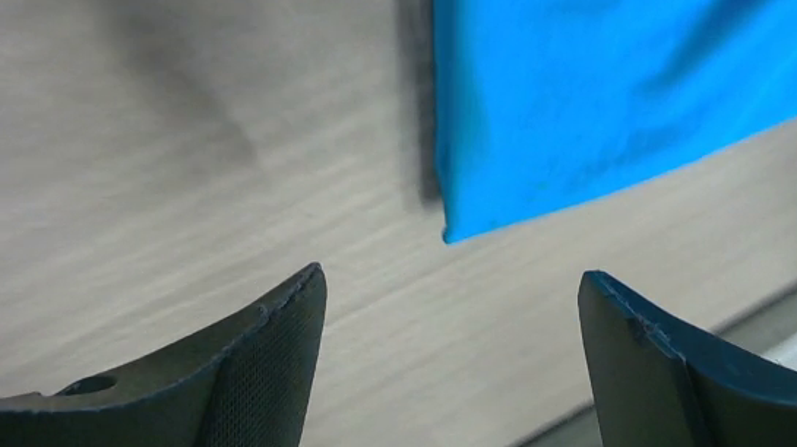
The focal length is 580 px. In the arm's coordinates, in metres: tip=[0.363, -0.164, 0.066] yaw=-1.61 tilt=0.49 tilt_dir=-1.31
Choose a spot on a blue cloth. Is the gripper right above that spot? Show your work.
Blue cloth: at (645, 8)
Where the gripper would land: (380, 158)
Gap right in the image: about 0.089 m
Gap up in the image: about 0.039 m
Image right, in the arm's axes = (cos(yaw), sin(yaw)) = (cos(-1.61), sin(-1.61)) = (-0.039, -0.999)
Image up, in the arm's axes = (-sin(yaw), cos(yaw)) = (0.999, -0.039)
Move = gap right * image right + gap up * image up = 0.089 * (-0.039, -0.999) + 0.039 * (0.999, -0.039) = (0.035, -0.090) m
Goal = tip + move = (0.363, -0.164) + (0.035, -0.090) = (0.398, -0.254) m
Length of the move = sqrt(0.035^2 + (-0.090)^2) = 0.097 m
Lined up (within 0.02 m)? 0.097 >= 0.02, so no
